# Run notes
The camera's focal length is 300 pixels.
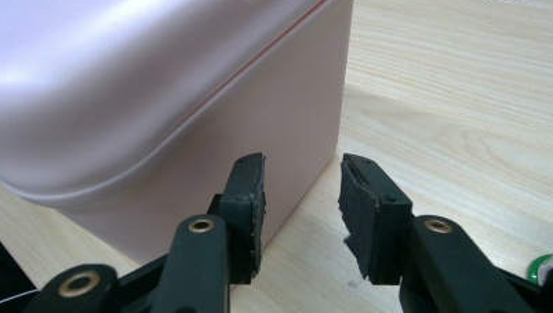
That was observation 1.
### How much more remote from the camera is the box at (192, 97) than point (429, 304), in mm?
My estimate is 20 mm.

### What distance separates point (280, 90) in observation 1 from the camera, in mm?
Somewhere near 124 mm.

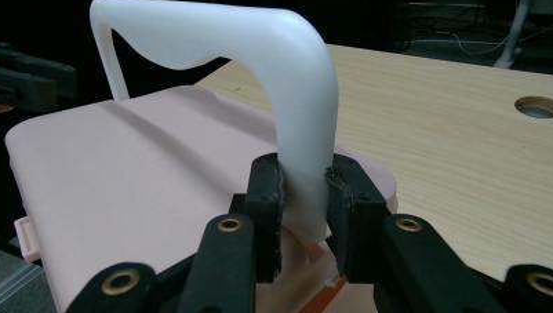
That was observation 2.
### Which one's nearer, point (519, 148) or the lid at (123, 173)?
Closer: the lid at (123, 173)

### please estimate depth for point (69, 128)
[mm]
It's roughly 185 mm from the lens.

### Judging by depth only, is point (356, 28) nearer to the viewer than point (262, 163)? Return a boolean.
false

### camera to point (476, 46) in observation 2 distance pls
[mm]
Depth: 1664 mm.

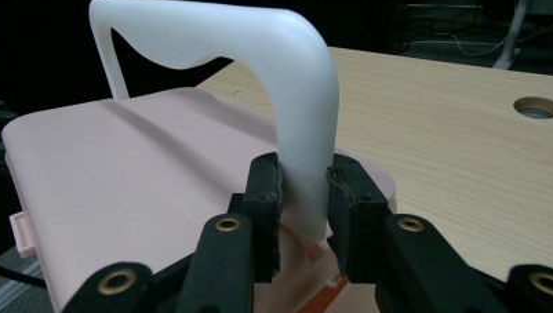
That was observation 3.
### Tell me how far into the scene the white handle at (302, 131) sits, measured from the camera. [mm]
Looks like 81 mm.

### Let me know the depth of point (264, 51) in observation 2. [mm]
78 mm from the camera.

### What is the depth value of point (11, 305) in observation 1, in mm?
Looks like 180 mm.

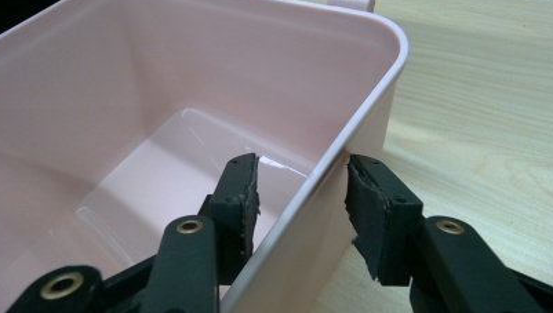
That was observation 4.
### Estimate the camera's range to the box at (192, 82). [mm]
That's 269 mm.

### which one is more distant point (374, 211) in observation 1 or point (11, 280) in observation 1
Point (11, 280) in observation 1 is more distant.

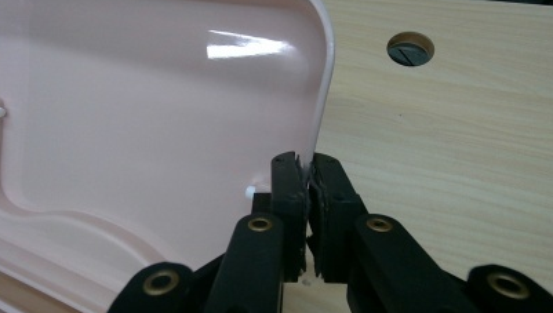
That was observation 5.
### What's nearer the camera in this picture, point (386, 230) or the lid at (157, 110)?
Point (386, 230) is nearer the lens.

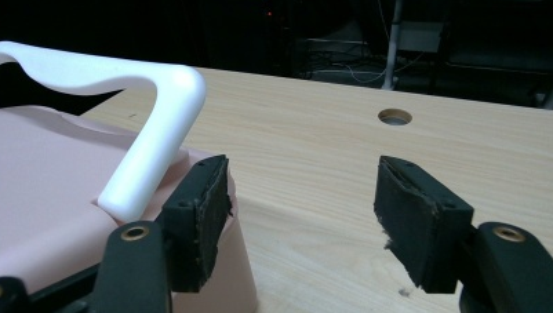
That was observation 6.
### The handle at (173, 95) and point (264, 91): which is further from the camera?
point (264, 91)

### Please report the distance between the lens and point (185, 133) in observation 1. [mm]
Around 88 mm.

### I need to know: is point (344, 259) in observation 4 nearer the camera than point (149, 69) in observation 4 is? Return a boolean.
true

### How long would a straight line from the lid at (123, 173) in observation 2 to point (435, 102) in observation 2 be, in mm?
About 423 mm apart.

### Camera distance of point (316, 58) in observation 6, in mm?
Around 2220 mm.

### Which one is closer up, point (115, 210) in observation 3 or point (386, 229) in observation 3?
Point (386, 229) in observation 3 is nearer the lens.

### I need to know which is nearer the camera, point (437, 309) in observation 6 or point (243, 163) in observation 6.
point (437, 309) in observation 6

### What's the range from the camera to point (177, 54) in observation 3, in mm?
It's about 113 mm away.

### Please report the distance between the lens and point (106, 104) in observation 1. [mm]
That's 70 mm.

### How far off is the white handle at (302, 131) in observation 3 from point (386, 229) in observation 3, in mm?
That's roughly 32 mm.

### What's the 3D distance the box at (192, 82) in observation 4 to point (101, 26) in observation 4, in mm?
Around 78 mm, point to point.

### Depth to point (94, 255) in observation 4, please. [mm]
Its depth is about 217 mm.

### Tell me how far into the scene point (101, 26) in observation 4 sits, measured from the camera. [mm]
Close to 224 mm.

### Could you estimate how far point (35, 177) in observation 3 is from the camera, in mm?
Somewhere near 139 mm.

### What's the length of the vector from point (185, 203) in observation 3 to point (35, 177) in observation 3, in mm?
Somewhere around 84 mm.

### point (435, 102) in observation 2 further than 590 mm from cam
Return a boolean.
false

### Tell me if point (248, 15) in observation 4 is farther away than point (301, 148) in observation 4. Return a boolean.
false

